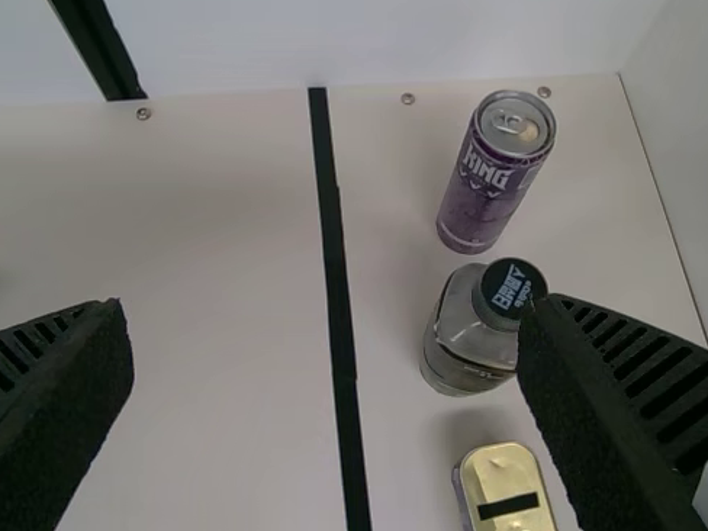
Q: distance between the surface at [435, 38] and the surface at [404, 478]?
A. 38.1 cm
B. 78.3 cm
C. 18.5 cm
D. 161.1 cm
A
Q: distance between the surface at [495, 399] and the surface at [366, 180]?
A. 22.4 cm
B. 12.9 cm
A
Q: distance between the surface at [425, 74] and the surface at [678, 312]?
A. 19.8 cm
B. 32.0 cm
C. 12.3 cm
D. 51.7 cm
B
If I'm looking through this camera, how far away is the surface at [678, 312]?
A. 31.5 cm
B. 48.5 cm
B
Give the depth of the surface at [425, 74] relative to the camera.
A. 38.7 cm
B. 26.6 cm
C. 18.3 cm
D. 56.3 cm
D
